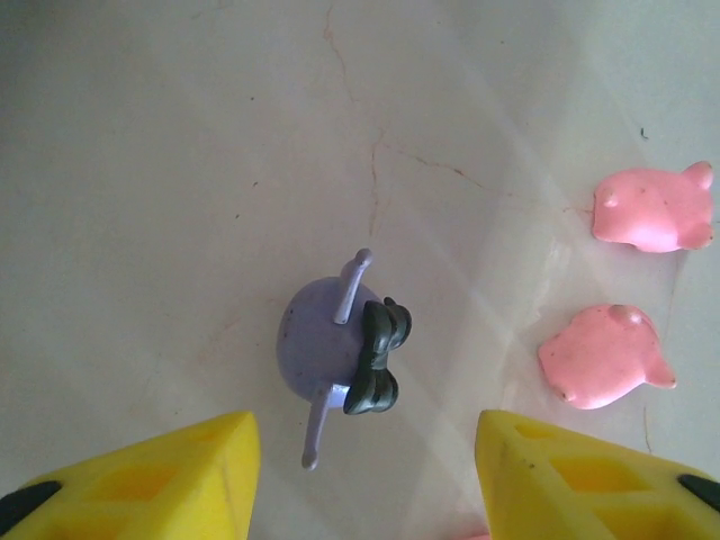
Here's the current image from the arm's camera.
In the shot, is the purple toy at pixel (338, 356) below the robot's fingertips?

no

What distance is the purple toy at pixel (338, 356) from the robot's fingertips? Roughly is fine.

0.03 m

